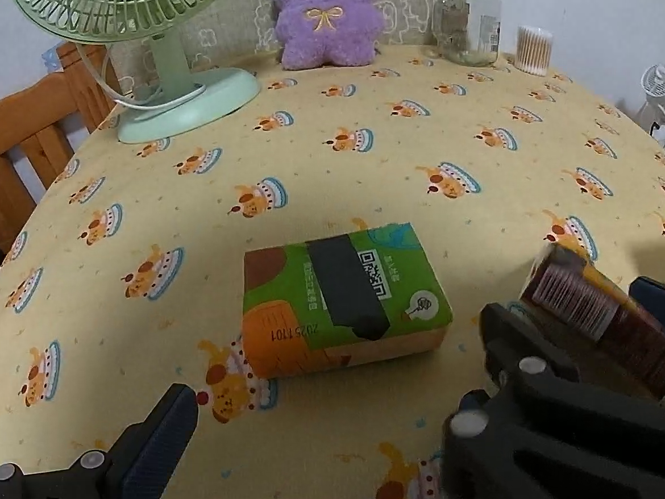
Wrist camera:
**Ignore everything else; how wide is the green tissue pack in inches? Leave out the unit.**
2.8

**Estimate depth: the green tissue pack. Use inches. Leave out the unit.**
4.8

